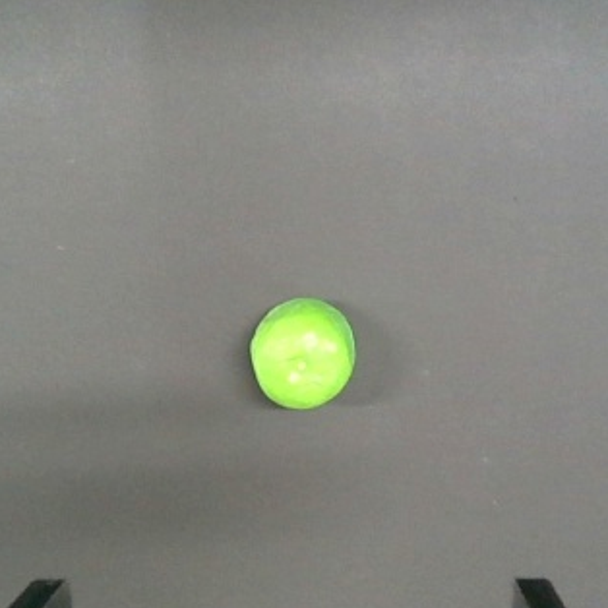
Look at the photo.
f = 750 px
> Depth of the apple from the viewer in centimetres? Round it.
51 cm
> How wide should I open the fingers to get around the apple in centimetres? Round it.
7 cm
